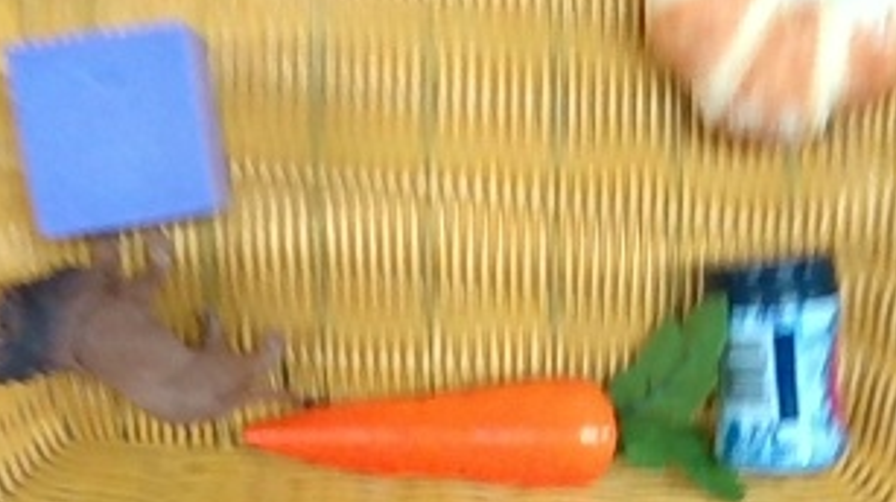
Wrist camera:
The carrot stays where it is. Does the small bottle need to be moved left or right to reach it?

Left.

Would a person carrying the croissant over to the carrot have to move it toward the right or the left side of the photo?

Left.

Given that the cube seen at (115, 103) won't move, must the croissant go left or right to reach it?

Left.

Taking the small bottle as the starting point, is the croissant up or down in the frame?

Up.

